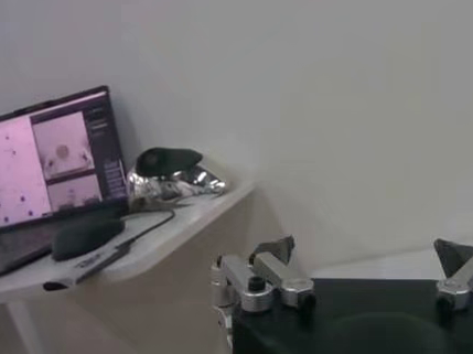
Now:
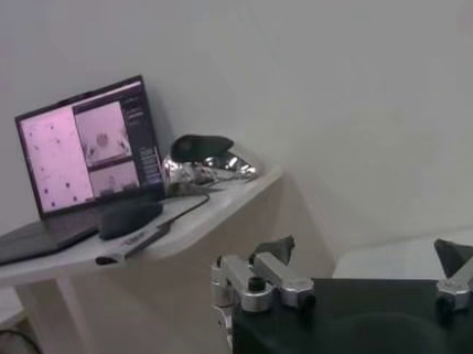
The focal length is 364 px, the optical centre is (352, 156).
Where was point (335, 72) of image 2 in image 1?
[308, 87]
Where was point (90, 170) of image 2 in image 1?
[49, 183]
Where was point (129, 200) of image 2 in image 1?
[89, 215]
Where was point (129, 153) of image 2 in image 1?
[91, 166]
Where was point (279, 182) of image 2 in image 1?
[250, 197]
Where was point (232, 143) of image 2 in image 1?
[200, 157]
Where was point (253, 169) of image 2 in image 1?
[222, 184]
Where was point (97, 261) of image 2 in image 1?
[45, 287]
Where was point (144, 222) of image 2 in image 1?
[103, 240]
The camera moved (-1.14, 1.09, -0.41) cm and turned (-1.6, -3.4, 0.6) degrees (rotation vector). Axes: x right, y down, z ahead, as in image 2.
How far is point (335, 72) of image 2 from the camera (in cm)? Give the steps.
Same point in image 1: (308, 87)
Lens distortion: small
Corrected for the turn = (308, 87) rotated by (1.6, 3.4, -0.6) degrees = (329, 77)
Shift in x = 329 − 335 = -6 px, too small to triangulate
Depth by eye ≈ 69.1 cm
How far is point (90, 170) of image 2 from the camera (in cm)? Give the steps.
Same point in image 1: (49, 183)
Lens distortion: small
Corrected for the turn = (49, 183) rotated by (1.6, 3.4, -0.6) degrees = (85, 175)
Shift in x = 85 − 90 = -5 px, too small to triangulate
Depth by eye ≈ 77.8 cm
